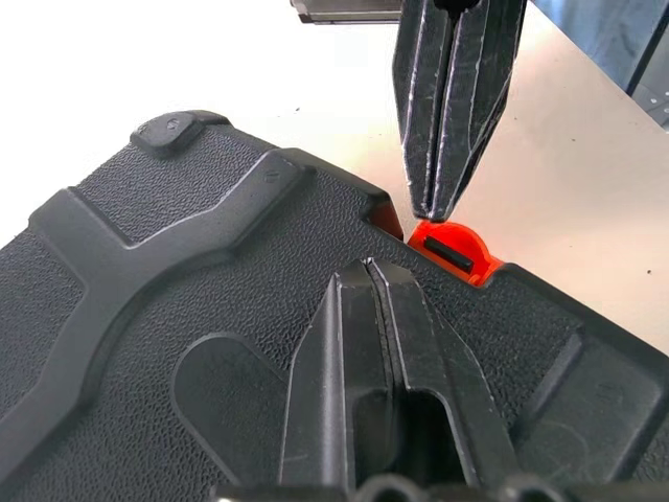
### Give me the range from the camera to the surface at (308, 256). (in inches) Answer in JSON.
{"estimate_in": 4.4}

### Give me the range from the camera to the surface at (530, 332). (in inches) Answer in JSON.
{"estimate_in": 3.6}

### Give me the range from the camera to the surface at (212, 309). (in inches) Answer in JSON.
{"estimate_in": 4.3}

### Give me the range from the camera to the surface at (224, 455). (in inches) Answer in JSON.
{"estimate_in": 3.6}

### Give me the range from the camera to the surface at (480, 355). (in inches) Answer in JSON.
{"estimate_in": 3.6}

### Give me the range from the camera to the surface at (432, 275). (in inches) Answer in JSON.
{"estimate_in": 4.1}

